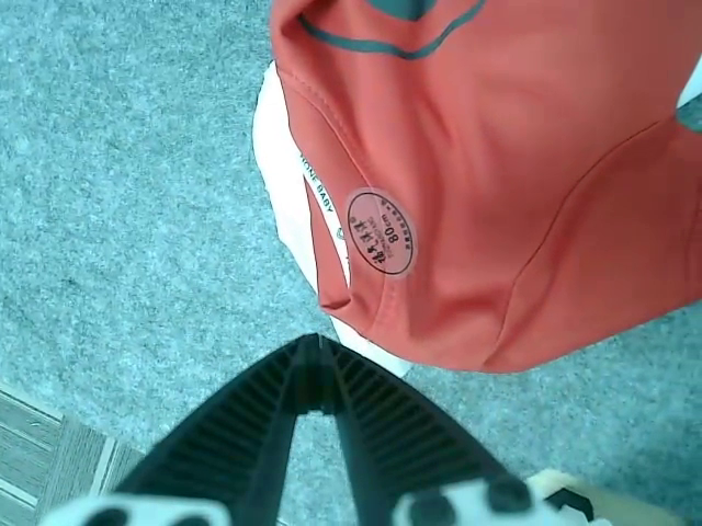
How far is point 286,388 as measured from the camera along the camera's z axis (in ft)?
0.358

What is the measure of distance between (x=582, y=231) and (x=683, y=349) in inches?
2.92

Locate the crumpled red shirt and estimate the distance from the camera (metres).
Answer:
(516, 164), 0.197 metres

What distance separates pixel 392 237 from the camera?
18.7 cm

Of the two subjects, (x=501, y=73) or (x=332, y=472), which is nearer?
(x=501, y=73)

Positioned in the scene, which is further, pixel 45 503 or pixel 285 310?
pixel 45 503

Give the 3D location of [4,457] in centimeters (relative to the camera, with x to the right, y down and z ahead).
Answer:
(-77.8, 43.7, 111.1)

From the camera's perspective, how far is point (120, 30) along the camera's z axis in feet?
0.842

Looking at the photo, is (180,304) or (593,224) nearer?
(593,224)

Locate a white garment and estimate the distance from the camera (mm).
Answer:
(280, 143), 220 mm

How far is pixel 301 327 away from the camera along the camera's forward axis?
0.845ft

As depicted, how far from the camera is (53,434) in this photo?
3.575 ft

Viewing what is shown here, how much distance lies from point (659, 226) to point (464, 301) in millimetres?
88

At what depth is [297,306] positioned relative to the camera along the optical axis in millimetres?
257

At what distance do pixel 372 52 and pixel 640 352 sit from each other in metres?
0.177

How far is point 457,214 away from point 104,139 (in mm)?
193

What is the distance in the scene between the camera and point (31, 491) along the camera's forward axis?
3.639 feet

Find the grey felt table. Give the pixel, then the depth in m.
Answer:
(109, 164), 0.267 m

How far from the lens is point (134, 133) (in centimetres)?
26.2

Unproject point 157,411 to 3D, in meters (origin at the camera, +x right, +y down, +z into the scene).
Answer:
(-0.109, 0.083, 0.281)
